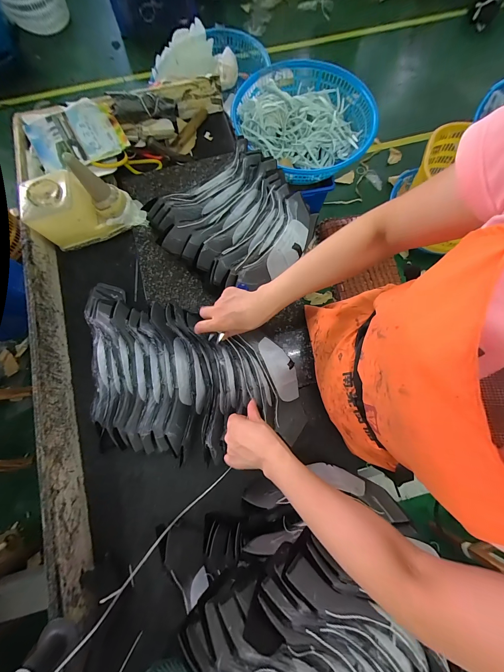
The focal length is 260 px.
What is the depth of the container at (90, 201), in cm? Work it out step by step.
Opposite edges: (19, 187), (147, 225)
Actual size ~ 30.0 cm
Apparent size = sqrt((147 - 19)**2 + (225 - 187)**2) = 134 px
Depth = focal length * actual size / apparent size = 260 * 30.0 / 134 = 58.2 cm
